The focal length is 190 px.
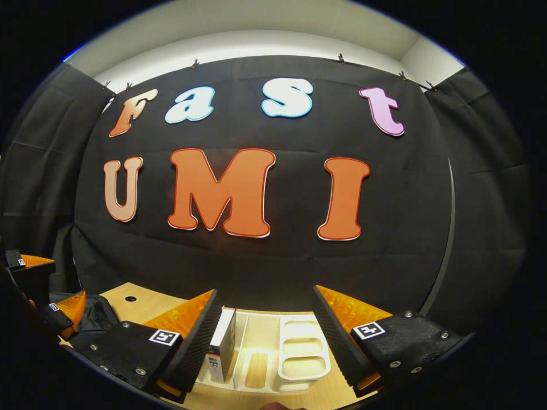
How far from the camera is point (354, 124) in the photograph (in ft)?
1.71

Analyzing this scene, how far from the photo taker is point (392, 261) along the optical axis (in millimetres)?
576

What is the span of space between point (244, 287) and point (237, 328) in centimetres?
24.8

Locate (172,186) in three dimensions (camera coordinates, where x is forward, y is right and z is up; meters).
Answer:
(0.556, -0.344, 0.075)

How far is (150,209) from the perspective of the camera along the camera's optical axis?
56.7 cm

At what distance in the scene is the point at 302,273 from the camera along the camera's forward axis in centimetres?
59.5

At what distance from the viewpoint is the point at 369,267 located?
584 mm

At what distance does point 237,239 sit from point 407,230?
25.11 inches

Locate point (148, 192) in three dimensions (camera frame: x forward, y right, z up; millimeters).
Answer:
(559, -461, 56)

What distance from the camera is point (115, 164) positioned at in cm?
55.0

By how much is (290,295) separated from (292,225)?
0.33 metres

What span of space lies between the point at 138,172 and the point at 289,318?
750 millimetres

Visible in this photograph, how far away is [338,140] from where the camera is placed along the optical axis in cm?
52.8

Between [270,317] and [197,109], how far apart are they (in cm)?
79.8

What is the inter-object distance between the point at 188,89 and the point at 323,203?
29.29 inches

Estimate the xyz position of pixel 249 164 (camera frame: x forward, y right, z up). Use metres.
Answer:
(0.538, -0.070, 0.141)

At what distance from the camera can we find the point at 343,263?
584mm

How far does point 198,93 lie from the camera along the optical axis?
55.8 cm
